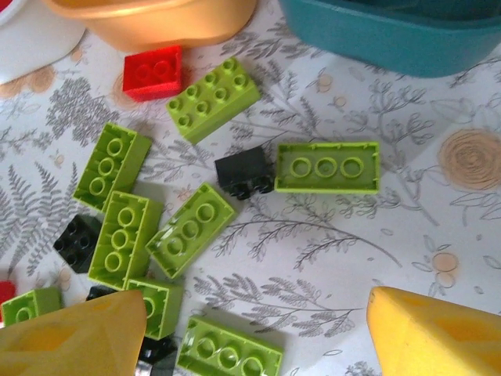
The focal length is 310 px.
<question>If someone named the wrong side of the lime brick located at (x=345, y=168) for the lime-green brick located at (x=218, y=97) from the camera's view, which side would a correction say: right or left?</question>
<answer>Left.</answer>
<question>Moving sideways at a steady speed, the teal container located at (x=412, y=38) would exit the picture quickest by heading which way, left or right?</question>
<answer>Right.</answer>
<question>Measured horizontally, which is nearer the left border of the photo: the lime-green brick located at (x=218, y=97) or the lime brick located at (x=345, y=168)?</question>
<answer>The lime-green brick.</answer>
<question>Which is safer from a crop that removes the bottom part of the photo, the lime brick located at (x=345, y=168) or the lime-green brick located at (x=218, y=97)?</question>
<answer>The lime-green brick.</answer>
